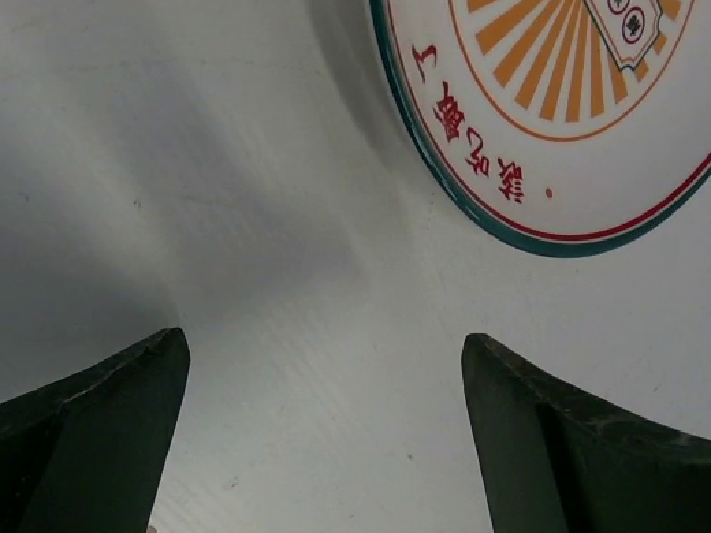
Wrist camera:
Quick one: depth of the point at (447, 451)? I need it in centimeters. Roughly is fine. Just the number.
23
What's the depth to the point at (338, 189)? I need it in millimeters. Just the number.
167
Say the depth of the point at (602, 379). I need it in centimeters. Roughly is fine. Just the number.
27
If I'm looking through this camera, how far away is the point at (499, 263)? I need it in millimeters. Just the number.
211
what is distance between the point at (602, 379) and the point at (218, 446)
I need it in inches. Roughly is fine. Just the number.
8
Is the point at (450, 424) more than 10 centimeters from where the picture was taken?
yes
